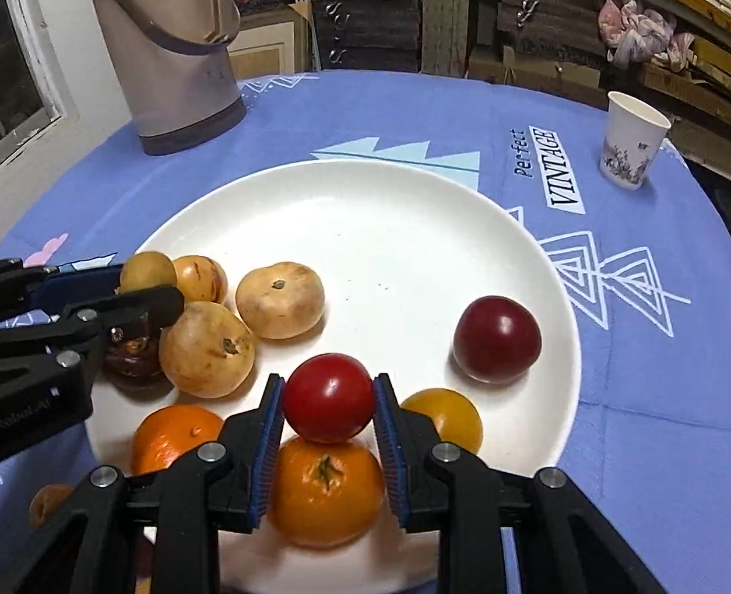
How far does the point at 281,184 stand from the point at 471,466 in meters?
0.23

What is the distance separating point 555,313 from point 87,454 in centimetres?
27.1

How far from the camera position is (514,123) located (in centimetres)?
36.5

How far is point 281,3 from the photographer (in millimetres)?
1003

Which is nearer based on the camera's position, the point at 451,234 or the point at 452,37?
the point at 451,234

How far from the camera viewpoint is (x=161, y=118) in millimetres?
348

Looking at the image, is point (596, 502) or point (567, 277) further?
point (567, 277)

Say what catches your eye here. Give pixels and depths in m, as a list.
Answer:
- red tomato (329, 397): 0.102 m
- dark brown fruit (134, 358): 0.148 m
- dark red plum (498, 337): 0.144 m
- yellow-orange fruit (449, 417): 0.122 m
- orange (326, 489): 0.104 m

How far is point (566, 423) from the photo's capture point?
4.84 inches

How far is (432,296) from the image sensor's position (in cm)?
20.3

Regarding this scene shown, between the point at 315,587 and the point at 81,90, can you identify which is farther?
the point at 81,90

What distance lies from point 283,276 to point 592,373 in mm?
178

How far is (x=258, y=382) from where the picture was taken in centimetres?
17.3

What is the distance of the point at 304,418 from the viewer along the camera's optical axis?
0.10m

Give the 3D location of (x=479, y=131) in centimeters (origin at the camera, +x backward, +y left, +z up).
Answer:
(-35.0, -12.9, 18.0)

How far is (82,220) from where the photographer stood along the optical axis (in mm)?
304

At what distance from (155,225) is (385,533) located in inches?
11.79

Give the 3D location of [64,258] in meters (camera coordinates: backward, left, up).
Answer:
(-0.263, 0.298, 0.039)
